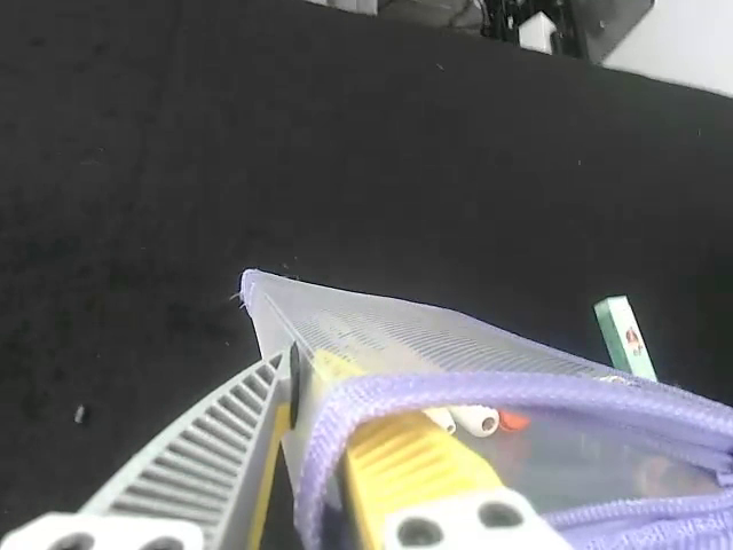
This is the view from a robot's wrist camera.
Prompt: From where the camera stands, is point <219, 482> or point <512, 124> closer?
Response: point <219, 482>

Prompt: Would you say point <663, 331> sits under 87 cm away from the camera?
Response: yes

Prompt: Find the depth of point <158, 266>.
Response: about 31 cm

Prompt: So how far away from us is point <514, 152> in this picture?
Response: about 38 cm

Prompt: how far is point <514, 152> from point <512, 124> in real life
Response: about 2 cm

